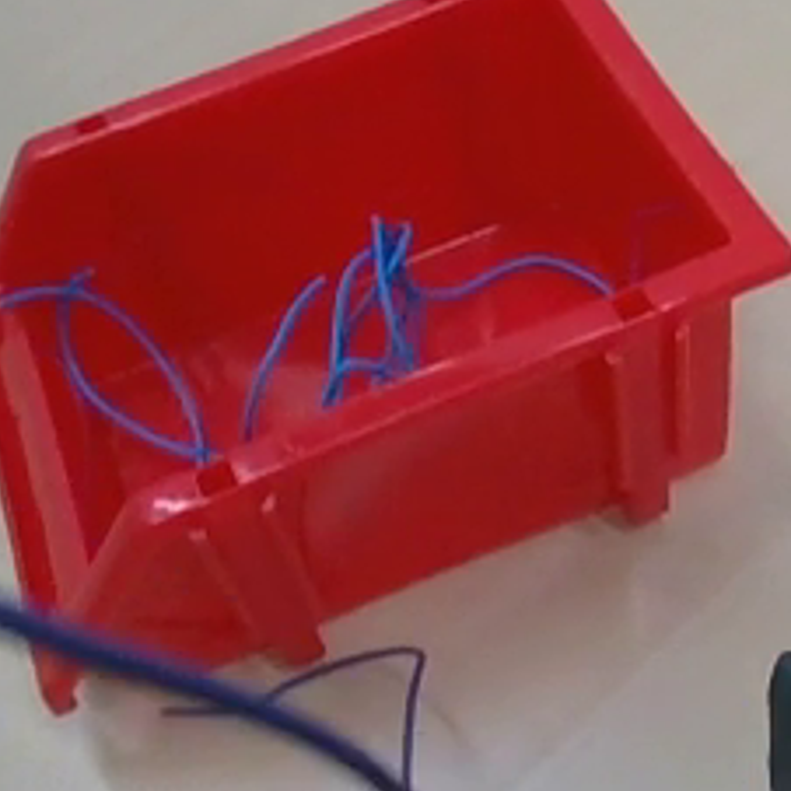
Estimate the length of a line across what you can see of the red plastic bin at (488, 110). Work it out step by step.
Real size ≈ 13.0 cm
Edge pixels: (267, 49), (461, 559)
Apparent size = √((461 − 267)² + (559 − 49)²) = 546 px
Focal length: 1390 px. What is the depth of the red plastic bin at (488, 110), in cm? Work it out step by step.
Depth = focal length × real size / apparent size = 1390 × 13.0 / 546 = 33.1 cm
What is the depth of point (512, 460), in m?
0.301
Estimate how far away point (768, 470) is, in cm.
33.8
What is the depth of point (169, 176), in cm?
34.0
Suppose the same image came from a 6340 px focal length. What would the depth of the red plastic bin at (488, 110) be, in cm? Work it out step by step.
Depth = focal length × real size / apparent size = 6340 × 13.0 / 546 = 151.0 cm
